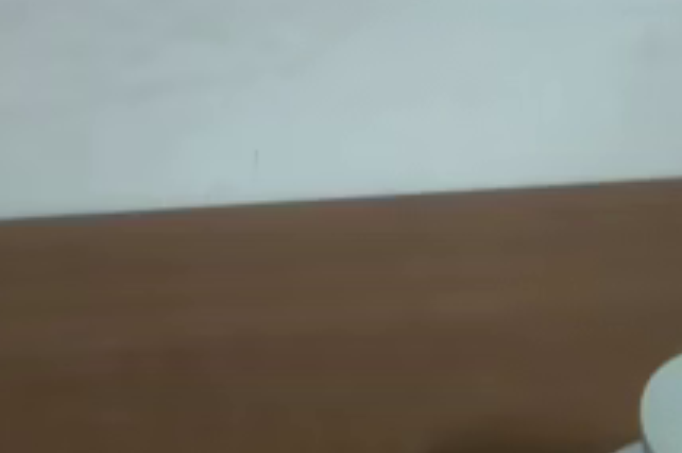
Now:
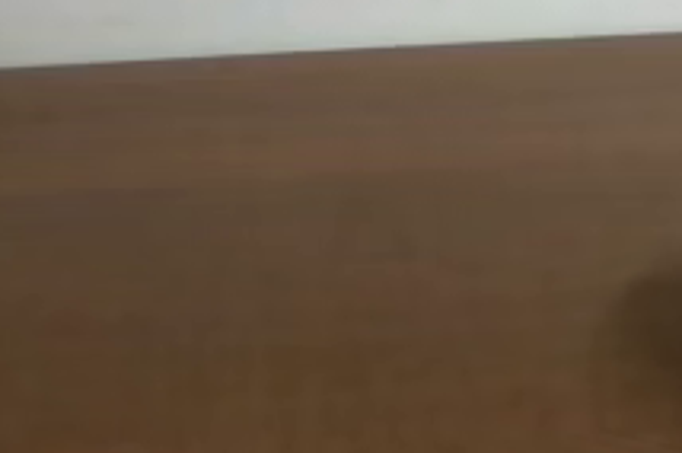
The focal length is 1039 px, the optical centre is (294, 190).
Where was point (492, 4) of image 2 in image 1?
[307, 168]
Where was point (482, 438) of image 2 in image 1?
out of view
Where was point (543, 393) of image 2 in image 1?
out of view
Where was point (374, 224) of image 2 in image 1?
[191, 402]
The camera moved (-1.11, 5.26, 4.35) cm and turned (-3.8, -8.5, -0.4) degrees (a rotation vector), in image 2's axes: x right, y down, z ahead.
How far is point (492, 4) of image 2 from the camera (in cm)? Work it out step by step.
Match in image 1: (307, 168)
Lens distortion: small
Corrected for the turn = (307, 168) rotated by (3.8, 8.5, 0.4) degrees = (463, 99)
Shift in y = 99 - 4 = 95 px
Pixels from centre = 99 - 190 = -91 px
Depth = (focal length * move down - pixels from centre * move ahead) / shift = (1039 * 5.26 - (-91) * 4.35) / 95 = (5465.14 - (-395.85)) / 95 = 5860.99 / 95 = 61.7 cm
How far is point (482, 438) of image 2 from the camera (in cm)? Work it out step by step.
Match in image 1: out of view, so can't triangulate
Depth ~ 34.3 cm
